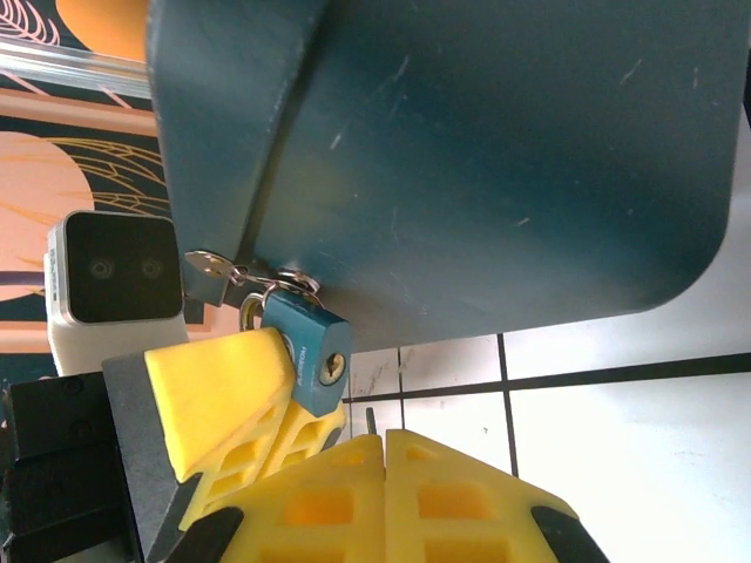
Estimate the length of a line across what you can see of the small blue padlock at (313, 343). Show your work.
Actual size: about 3.1 cm
Edge pixels: (292, 293), (338, 402)
Size in the image = sqrt((338 - 292)^2 + (402 - 293)^2) = 118 px
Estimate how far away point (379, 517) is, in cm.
6.2
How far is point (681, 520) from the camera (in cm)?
10.8
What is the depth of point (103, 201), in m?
0.693
